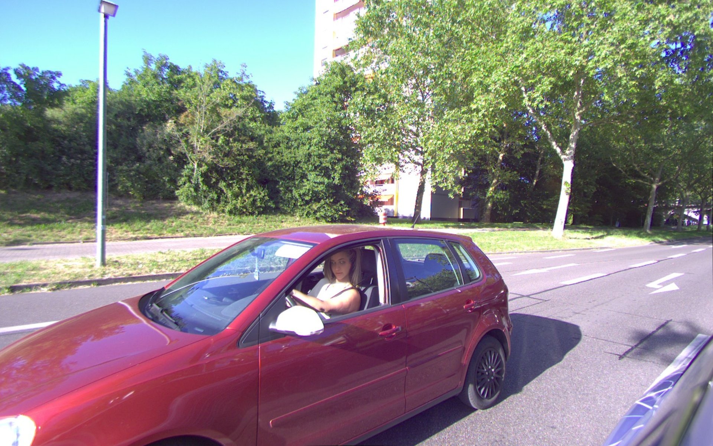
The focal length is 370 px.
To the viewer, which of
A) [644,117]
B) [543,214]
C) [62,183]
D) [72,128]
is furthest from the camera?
[543,214]

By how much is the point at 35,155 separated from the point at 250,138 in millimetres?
10807

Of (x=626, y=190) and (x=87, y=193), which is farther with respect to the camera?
(x=626, y=190)

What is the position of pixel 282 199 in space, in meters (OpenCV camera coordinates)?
(-4.15, -1.08, 21.91)

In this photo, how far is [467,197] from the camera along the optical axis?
42.9 metres

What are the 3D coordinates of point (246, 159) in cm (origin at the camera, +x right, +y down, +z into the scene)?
(-630, -341, 2201)

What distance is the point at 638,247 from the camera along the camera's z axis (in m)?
20.4

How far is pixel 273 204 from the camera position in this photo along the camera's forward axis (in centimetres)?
2093

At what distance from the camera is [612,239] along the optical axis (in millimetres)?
25087

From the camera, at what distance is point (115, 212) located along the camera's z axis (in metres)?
16.9

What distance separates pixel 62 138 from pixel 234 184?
8335 millimetres

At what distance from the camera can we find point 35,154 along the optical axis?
1737cm

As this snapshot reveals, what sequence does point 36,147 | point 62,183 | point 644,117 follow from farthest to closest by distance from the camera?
point 644,117 > point 62,183 > point 36,147

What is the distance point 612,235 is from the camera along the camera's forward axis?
1050 inches

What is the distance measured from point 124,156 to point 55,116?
20.9 ft

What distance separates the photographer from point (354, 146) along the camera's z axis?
28723 millimetres

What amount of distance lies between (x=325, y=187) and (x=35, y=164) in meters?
13.8

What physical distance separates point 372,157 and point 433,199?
25.4m

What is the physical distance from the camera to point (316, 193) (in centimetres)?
2234

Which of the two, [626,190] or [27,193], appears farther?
[626,190]

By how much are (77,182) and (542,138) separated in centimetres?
3454

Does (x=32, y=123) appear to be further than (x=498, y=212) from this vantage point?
No

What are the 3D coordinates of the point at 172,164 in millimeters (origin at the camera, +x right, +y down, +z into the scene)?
(-9394, -2753, 19267)
